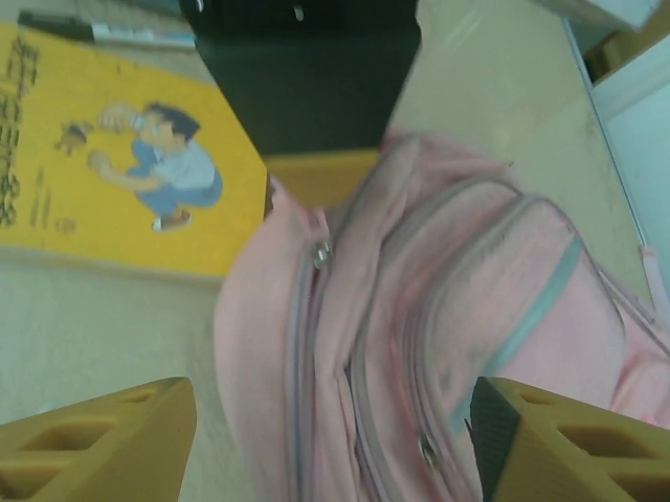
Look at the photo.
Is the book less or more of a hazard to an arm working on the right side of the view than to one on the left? less
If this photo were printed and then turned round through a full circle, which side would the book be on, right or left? left
